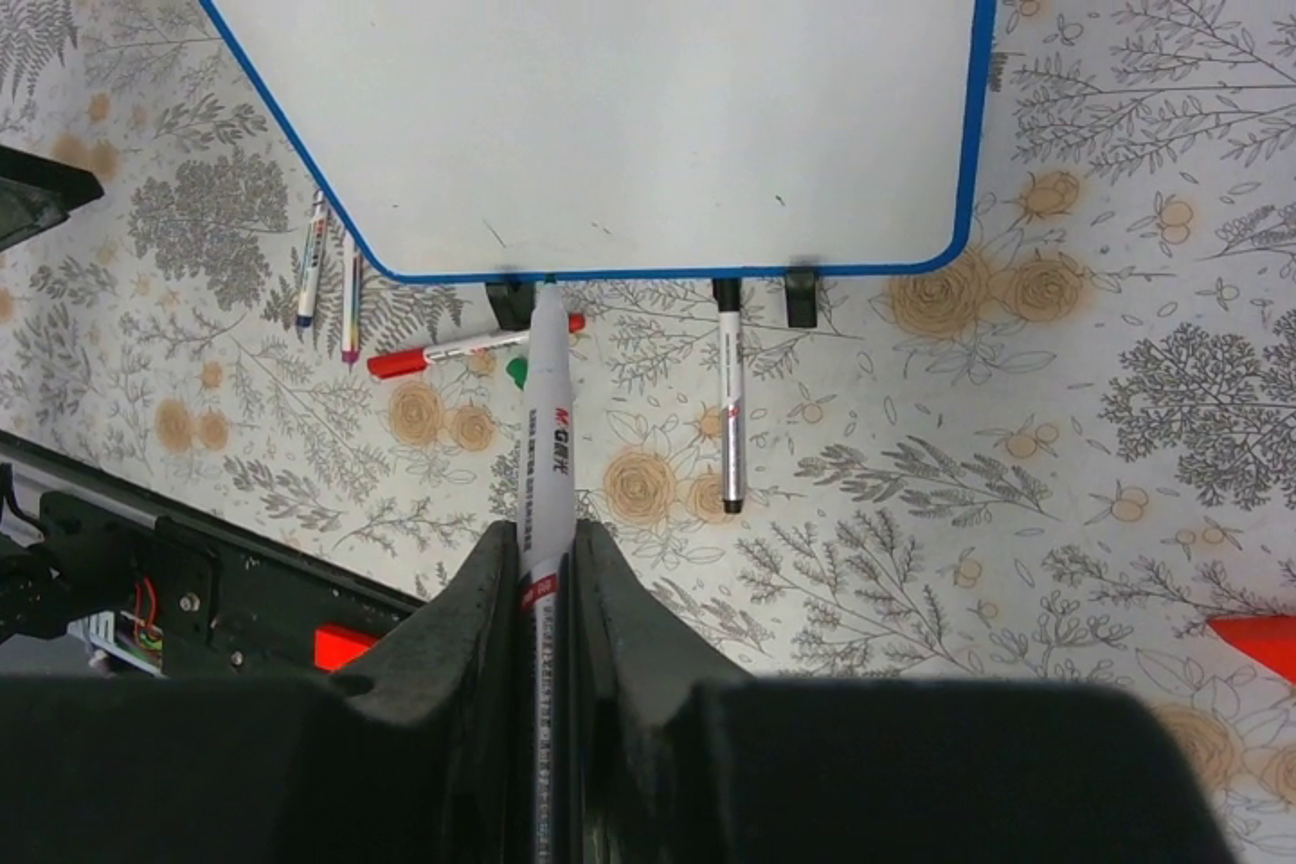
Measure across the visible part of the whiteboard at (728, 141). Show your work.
Physical size ≈ 29.8 cm
Endpoints: (292, 141), (976, 141)
Size in the image = 976 − 292 = 684 px
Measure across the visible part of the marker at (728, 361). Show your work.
Physical size ≈ 11.5 cm
Endpoints: (726, 279), (733, 513)
Size in the image = √((733 − 726)² + (513 − 279)²) = 234 px
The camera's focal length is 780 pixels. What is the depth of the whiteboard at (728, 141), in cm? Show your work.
Distance from the camera = focal length × physical size ÷ size in the image = 780 × 29.8 ÷ 684 = 34.0 cm
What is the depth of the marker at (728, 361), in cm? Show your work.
Distance from the camera = focal length × physical size ÷ size in the image = 780 × 11.5 ÷ 234 = 38.3 cm
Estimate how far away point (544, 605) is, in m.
0.115
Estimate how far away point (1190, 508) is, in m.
0.316
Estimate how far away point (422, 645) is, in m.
0.087
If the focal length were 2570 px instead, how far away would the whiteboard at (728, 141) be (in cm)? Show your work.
Distance from the camera = focal length × physical size ÷ size in the image = 2570 × 29.8 ÷ 684 = 112.0 cm
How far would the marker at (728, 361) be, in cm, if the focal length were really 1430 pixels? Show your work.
Distance from the camera = focal length × physical size ÷ size in the image = 1430 × 11.5 ÷ 234 = 70.3 cm
